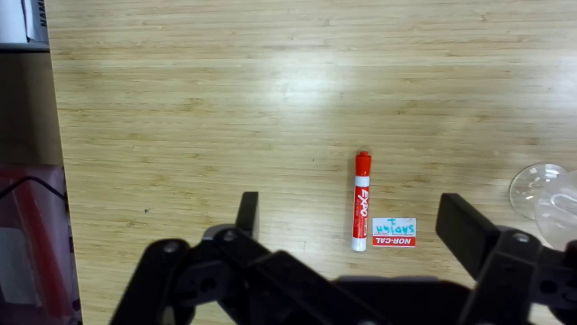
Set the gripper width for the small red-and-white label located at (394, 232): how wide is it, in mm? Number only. 52
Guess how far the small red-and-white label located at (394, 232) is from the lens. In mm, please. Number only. 407
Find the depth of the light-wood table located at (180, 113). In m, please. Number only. 0.424
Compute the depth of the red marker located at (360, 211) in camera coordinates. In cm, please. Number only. 38.9
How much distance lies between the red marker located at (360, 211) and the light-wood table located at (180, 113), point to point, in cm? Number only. 25.7
